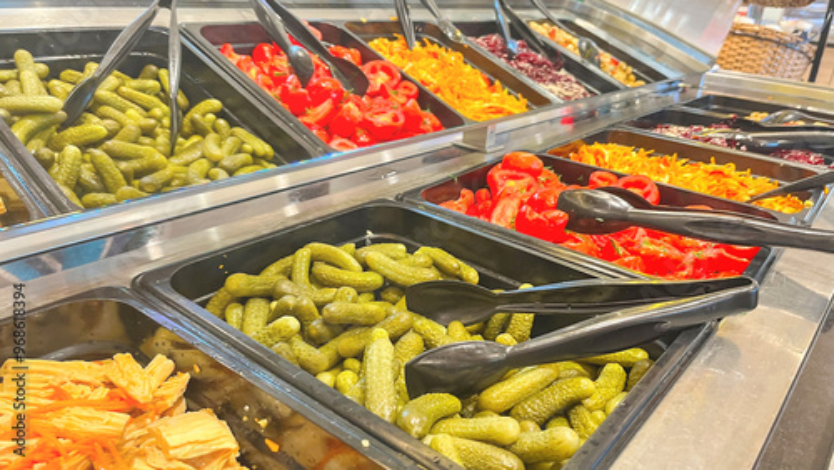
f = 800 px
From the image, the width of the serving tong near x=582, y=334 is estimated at 4.2 centimetres.
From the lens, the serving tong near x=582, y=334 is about 45.6 centimetres away.
